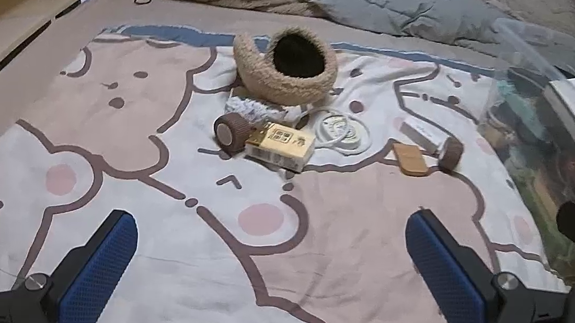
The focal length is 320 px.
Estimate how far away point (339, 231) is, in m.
0.312
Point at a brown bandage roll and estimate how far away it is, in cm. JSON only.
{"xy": [232, 129], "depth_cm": 38.6}
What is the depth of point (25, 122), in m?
0.349
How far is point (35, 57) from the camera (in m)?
0.506
